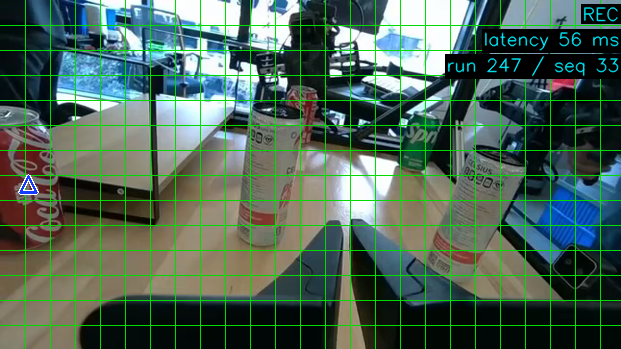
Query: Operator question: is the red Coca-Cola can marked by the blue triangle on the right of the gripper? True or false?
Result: False
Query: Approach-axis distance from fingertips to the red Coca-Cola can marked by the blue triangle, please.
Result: 15.3 centimeters
